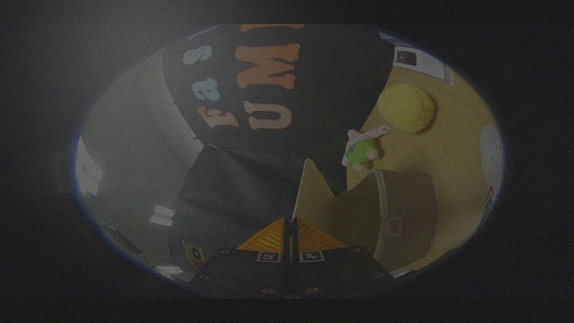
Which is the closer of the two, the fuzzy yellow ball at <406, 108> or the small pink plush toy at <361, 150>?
the fuzzy yellow ball
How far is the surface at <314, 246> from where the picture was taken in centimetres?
8.9 centimeters
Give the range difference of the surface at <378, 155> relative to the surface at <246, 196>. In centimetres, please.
-56.6 centimeters
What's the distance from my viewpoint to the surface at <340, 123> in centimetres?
79.5 centimeters
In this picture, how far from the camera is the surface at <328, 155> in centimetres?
107.7 centimeters
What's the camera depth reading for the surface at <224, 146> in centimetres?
118.0 centimeters
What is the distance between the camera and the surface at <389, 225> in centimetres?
12.0 centimeters
